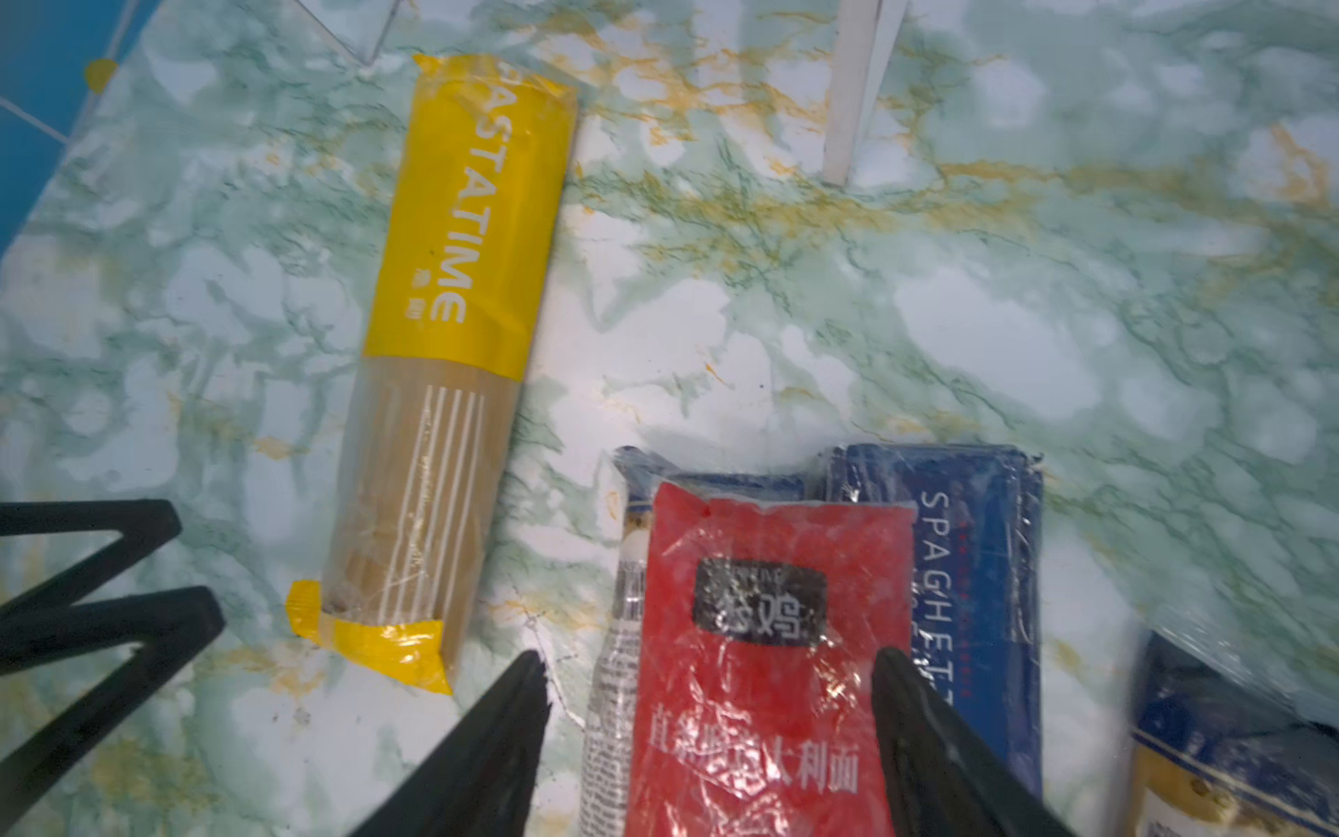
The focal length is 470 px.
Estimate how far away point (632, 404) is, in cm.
22.0
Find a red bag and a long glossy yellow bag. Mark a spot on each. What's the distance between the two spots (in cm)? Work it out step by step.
Red bag: pixel (778, 585), depth ≈ 14.0 cm
Long glossy yellow bag: pixel (388, 608), depth ≈ 18.7 cm
Offset across the image ≈ 15.1 cm
Depth offset = 18.7 - 14.0 = 4.7 cm
Distance = √(offset across the image² + depth offset²) = √(15.1² + 4.7²) = 15.8 cm
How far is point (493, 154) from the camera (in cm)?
21.9
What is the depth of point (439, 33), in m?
0.27
